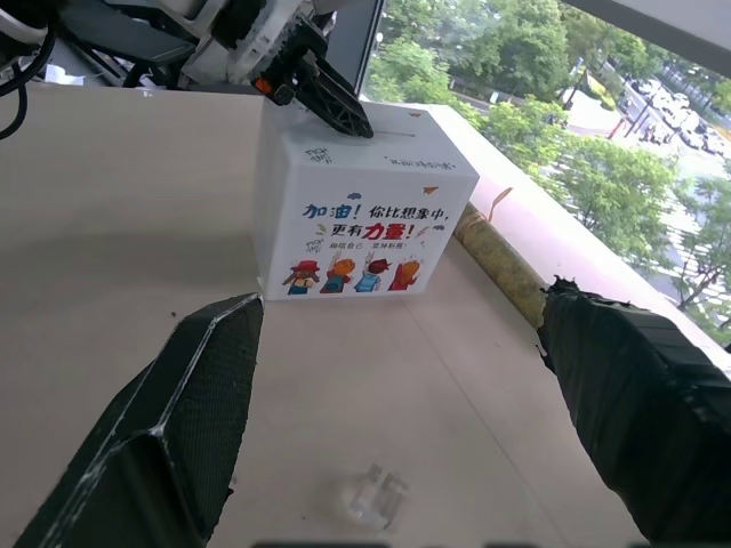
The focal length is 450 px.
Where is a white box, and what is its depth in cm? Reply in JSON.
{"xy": [356, 214], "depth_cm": 41.8}
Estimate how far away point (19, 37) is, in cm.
30.7
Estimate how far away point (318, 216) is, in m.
0.406
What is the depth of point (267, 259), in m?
0.434
